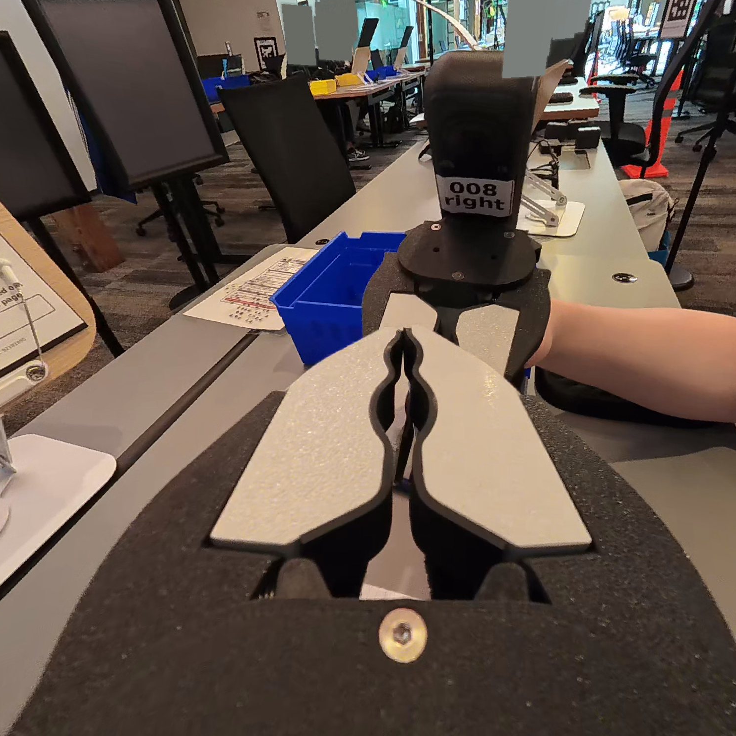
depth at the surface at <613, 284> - 58cm.
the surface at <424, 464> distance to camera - 8cm.
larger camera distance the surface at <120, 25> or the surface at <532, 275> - The surface at <120, 25>.
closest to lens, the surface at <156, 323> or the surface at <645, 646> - The surface at <645, 646>.
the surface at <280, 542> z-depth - 7cm.
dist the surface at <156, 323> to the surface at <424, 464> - 240cm.
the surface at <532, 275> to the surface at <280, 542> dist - 18cm.
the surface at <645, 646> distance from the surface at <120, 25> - 105cm.
